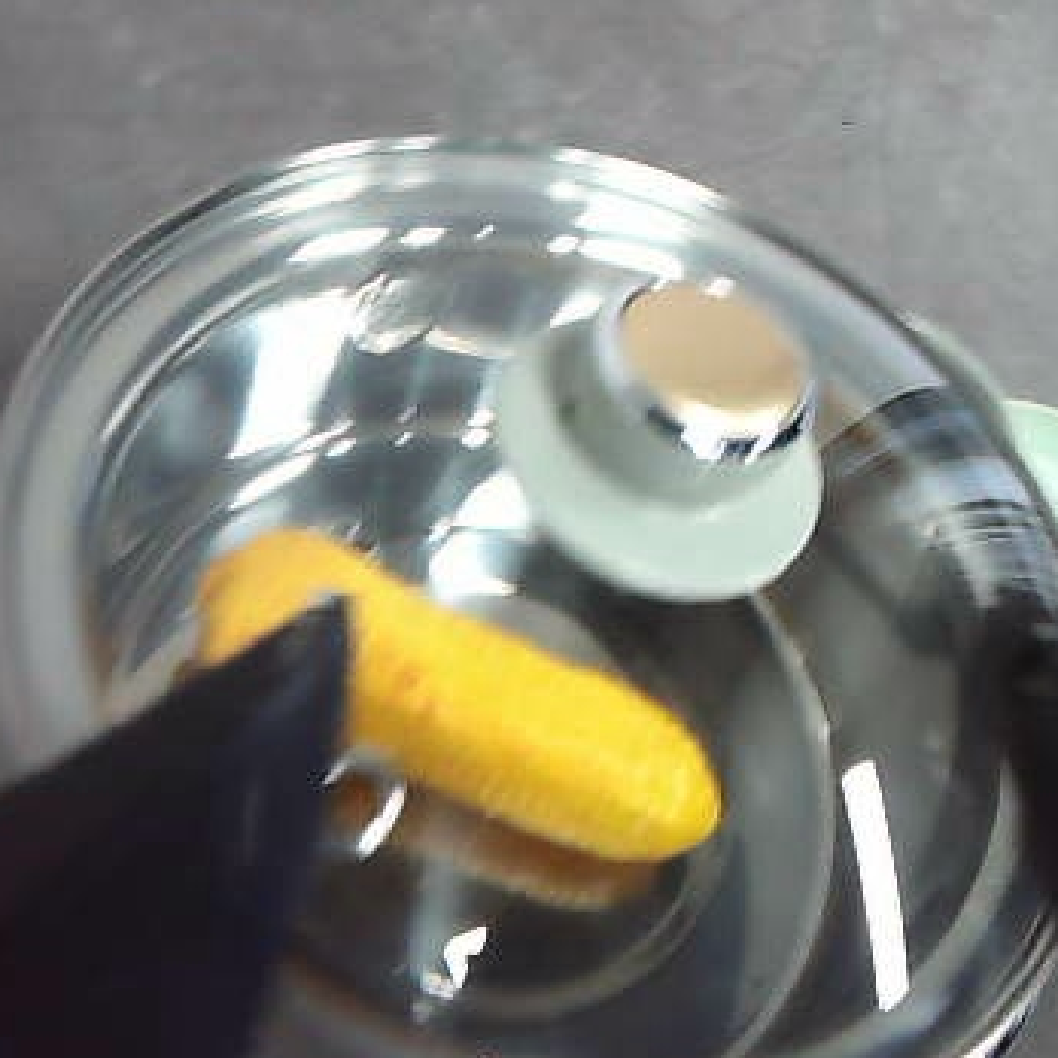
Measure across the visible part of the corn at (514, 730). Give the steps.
Physical size: about 12.7 cm
Edges: (203, 578), (711, 827)
Size in the image = sqrt((711 - 203)^2 + (827 - 578)^2) = 566 px
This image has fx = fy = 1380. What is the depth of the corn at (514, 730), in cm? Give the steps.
Distance from the camera = focal length * physical size / size in the image = 1380 * 12.7 / 566 = 31.0 cm
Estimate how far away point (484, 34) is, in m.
0.656
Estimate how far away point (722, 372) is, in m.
0.259
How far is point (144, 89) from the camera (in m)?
0.545
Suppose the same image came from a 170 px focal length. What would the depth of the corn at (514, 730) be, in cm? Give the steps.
Distance from the camera = focal length * physical size / size in the image = 170 * 12.7 / 566 = 3.8 cm
